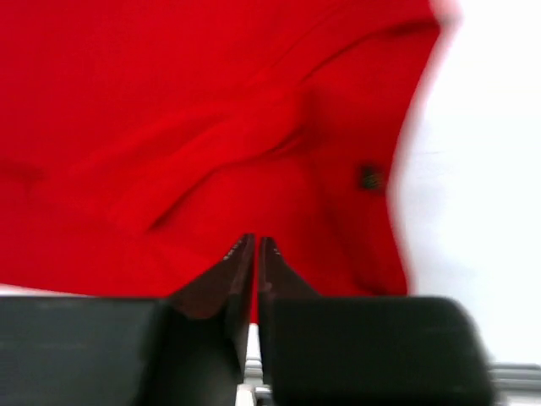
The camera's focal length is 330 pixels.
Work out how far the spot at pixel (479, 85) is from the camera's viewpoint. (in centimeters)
16.7 cm
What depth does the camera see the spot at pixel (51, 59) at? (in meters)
0.192 m
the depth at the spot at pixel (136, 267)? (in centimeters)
25.2 cm
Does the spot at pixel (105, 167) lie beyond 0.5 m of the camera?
no
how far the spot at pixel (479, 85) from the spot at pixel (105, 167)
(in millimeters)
224 mm
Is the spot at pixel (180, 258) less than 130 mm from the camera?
no
